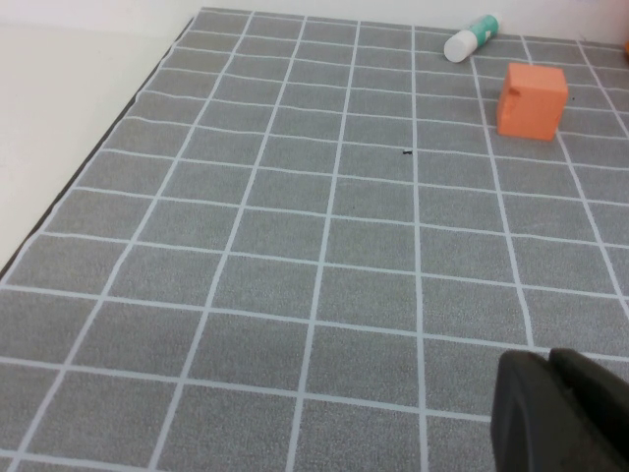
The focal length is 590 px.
**Measure how much further back pixel column 533, row 205 is relative to pixel column 591, row 380. Reply in plain English.**
That's about 259mm.

